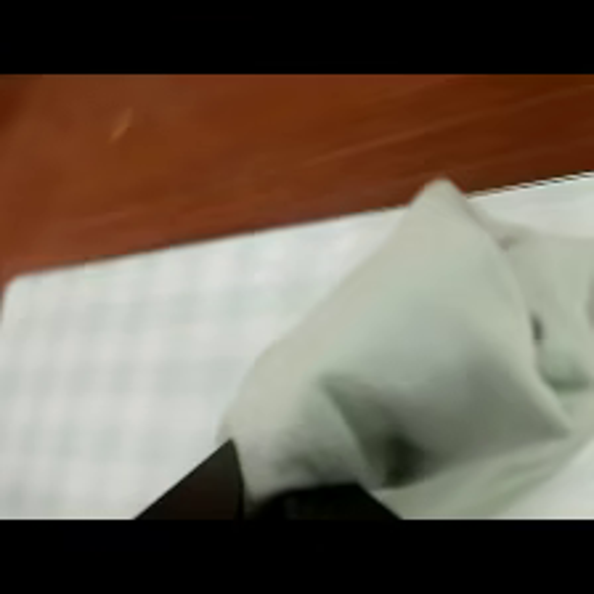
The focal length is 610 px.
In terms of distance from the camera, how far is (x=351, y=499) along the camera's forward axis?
0.464ft
